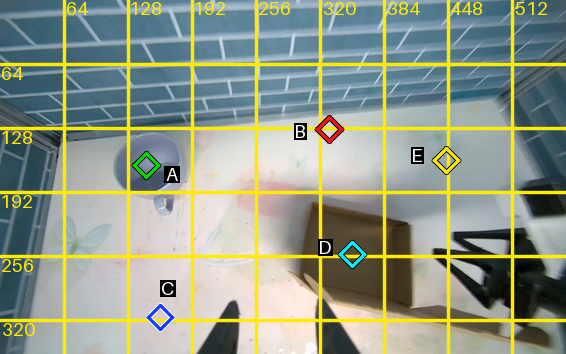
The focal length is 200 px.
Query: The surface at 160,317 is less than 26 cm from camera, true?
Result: Nope
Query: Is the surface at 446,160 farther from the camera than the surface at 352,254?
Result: Yep
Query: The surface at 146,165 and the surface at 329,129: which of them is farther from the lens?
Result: The surface at 329,129
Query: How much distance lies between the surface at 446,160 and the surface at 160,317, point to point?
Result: 69.1 cm
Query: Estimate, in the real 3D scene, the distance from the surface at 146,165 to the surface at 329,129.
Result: 42.0 cm
